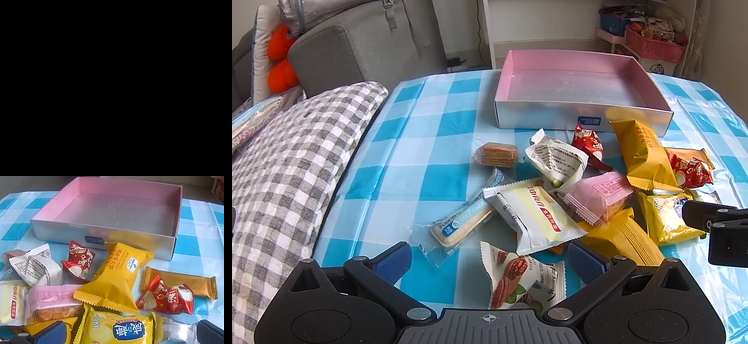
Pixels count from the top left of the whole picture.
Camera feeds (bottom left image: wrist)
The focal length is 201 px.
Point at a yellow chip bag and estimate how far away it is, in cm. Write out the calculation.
Position in the image: (117, 337)
Endpoints: (78, 330), (154, 340)
Size in the image = √((154 − 78)² + (340 − 330)²) = 77 px
True size ≈ 8.3 cm
Depth = focal length × true size ÷ size in the image = 201 × 8.3 ÷ 77 = 21.7 cm
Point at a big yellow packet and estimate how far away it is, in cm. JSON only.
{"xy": [114, 280], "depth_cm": 22.4}
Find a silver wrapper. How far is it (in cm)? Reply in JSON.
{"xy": [180, 332], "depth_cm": 21.4}
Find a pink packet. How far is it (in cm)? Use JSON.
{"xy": [52, 299], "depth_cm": 21.4}
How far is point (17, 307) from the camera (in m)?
0.224
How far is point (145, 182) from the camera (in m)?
0.412
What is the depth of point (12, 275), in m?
0.269
